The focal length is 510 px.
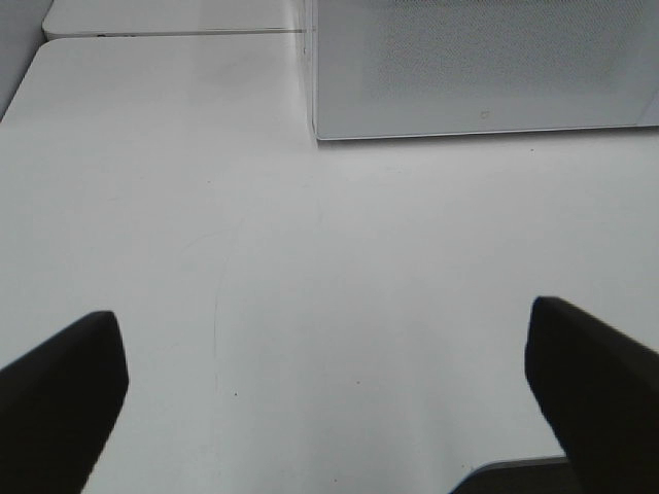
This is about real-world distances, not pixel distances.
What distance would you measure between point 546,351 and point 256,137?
1.590 feet

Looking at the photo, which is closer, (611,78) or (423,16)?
(423,16)

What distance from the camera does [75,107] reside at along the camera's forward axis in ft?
1.96

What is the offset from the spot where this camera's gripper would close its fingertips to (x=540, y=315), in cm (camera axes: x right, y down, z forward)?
(4.8, -1.1, -0.5)

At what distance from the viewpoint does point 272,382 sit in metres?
0.38

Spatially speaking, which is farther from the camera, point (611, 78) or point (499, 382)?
point (611, 78)

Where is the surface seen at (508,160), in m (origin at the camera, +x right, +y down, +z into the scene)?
(0.191, -0.068, 0.539)

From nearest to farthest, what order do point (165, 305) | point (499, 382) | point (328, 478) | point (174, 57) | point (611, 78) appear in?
point (328, 478) → point (499, 382) → point (165, 305) → point (611, 78) → point (174, 57)

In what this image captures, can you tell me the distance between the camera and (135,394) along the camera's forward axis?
1.233 feet

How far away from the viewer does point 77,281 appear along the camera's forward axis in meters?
0.44

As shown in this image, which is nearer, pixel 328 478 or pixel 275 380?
pixel 328 478

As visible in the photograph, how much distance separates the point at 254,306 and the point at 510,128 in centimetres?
33.1

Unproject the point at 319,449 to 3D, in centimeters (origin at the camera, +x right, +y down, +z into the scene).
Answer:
(-0.5, 15.5, 35.2)

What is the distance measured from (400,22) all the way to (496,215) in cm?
20.0

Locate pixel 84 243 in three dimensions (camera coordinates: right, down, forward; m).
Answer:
(-0.221, 0.017, 0.467)

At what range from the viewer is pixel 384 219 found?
0.49 meters

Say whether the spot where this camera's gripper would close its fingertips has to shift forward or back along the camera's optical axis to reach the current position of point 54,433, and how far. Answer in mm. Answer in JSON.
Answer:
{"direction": "back", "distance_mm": 28}

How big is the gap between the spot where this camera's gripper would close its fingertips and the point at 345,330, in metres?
0.29

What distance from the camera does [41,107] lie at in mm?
598

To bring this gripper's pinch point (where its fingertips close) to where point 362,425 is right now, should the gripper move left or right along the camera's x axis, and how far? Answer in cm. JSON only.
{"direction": "right", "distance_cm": 2.5}

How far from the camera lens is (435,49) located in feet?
1.54

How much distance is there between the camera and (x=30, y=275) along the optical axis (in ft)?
1.46

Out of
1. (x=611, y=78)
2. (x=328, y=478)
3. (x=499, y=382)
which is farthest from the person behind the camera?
(x=611, y=78)

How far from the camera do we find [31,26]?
2.195 feet

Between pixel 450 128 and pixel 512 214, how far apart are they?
0.12 meters

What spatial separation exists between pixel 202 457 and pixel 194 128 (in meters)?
0.36
